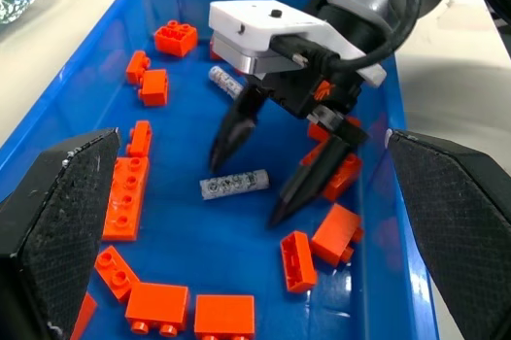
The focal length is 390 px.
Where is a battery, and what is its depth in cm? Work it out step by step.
Location: (221, 187)
Endpoints: (201, 190), (268, 178)
Span in the image = sqrt((268 - 201)**2 + (190 - 178)**2) = 68 px
Physical span ~ 4.5 cm
Depth = focal length * physical span / span in the image = 390 * 4.5 / 68 = 25.8 cm
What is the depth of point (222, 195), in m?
0.259
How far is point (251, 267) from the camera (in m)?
0.225
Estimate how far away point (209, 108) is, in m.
0.323
